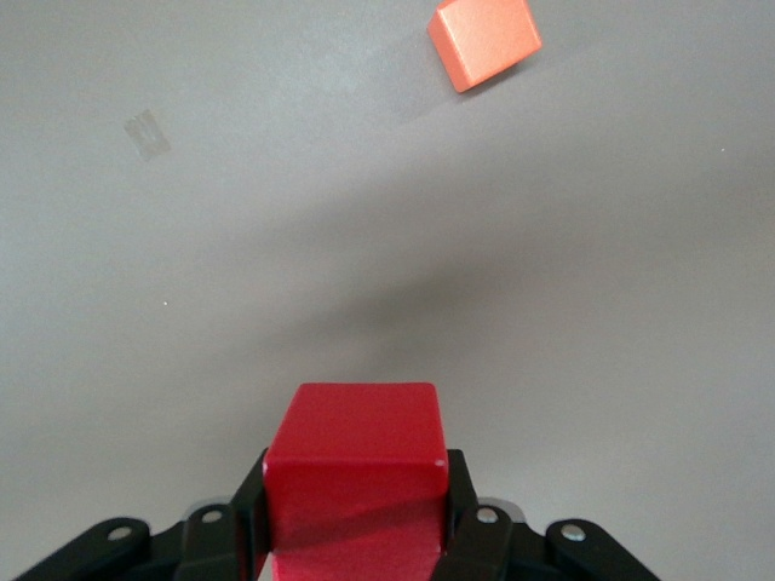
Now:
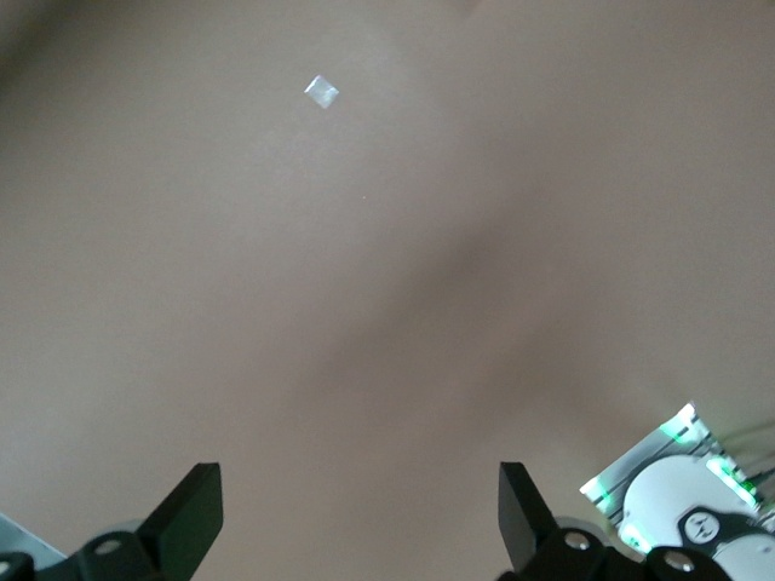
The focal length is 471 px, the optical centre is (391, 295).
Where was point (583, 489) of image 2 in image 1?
out of view
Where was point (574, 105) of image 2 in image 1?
[504, 302]
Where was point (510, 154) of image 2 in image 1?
[393, 328]
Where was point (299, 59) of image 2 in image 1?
[126, 75]
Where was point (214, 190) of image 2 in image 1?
out of view
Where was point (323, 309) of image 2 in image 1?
[63, 421]
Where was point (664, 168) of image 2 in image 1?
[584, 420]
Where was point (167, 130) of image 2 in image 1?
out of view
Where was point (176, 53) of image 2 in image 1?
out of view
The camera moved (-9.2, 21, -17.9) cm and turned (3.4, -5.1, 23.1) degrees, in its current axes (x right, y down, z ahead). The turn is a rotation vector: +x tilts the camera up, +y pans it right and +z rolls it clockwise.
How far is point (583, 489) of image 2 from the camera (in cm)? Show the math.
Same point in image 1: out of view, so can't triangulate
Estimated depth ≈ 67.8 cm
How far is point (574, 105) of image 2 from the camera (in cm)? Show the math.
Same point in image 1: (504, 302)
Lens distortion: small
Corrected for the turn = (504, 302) rotated by (-3.4, 5.1, -23.1) degrees = (547, 275)
Shift in y = 275 - 105 = 170 px
Pixels from centre = 275 - 295 = -20 px
Depth = (focal length · move down - pixels from centre · move ahead) / shift = (471 · 21 - (-20) · (-17.9)) / 170 = (9891 - 358) / 170 = 9533 / 170 = 56.1 cm
